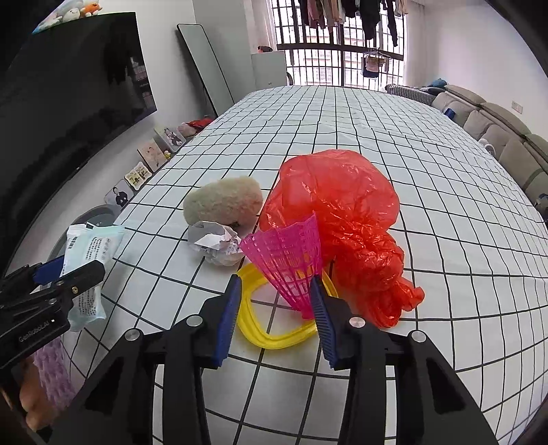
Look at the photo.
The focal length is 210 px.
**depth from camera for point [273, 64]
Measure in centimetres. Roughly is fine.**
It's 161 centimetres away.

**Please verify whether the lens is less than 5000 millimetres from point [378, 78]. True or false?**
True.

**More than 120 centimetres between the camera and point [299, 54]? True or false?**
True.

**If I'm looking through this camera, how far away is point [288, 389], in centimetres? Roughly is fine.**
Estimated at 11 centimetres.

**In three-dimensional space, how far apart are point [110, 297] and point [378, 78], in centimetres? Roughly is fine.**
Estimated: 406 centimetres.

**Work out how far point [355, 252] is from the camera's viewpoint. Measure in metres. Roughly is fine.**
The depth is 0.12 metres.

